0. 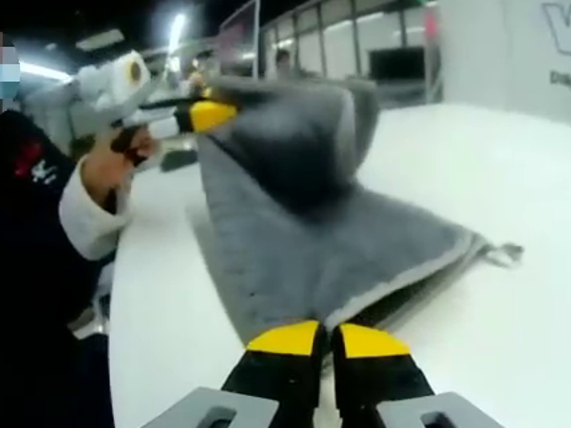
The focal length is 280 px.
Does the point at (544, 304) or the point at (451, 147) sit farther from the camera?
The point at (451, 147).

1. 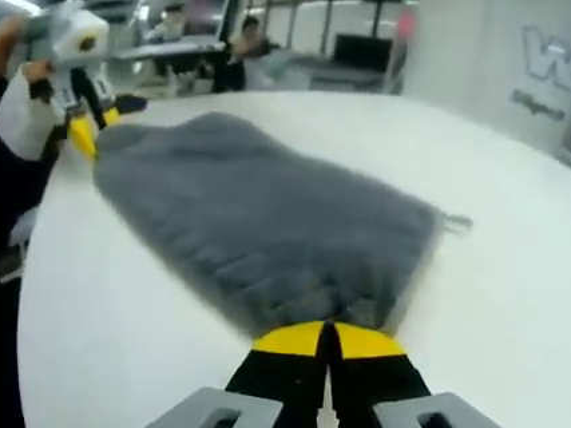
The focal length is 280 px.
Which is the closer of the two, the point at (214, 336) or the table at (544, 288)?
The point at (214, 336).

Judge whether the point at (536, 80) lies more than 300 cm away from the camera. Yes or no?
No.

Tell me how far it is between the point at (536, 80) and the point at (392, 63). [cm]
About 146.2 cm.

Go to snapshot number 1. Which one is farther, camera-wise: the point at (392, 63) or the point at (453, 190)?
The point at (392, 63).

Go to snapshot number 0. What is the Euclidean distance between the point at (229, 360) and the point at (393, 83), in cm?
About 282.1 cm.

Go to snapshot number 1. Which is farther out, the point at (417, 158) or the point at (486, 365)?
The point at (417, 158).

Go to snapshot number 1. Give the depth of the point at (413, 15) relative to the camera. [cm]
About 212.9 cm.

